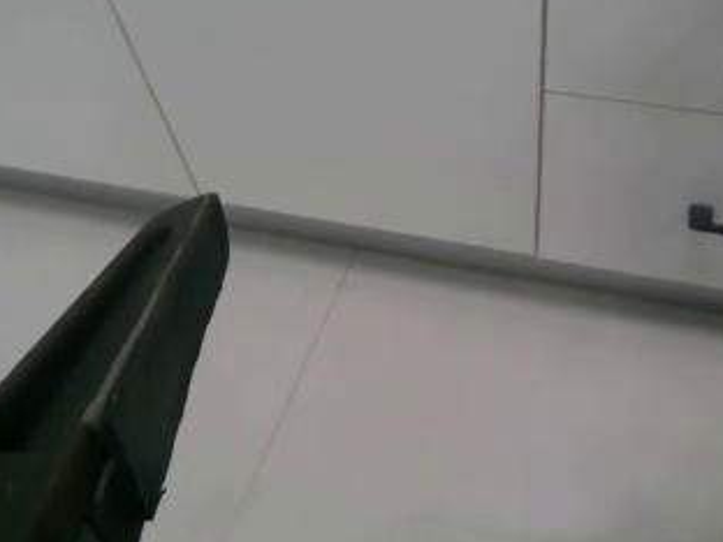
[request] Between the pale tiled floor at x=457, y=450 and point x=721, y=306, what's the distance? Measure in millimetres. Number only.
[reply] 336
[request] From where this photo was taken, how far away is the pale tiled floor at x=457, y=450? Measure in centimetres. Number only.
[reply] 76.1
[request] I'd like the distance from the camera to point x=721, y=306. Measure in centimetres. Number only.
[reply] 80.4
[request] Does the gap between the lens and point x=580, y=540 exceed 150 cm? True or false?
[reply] False.
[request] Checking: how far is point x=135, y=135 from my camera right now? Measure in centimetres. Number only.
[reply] 83.1
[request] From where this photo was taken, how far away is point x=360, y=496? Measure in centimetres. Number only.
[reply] 74.7
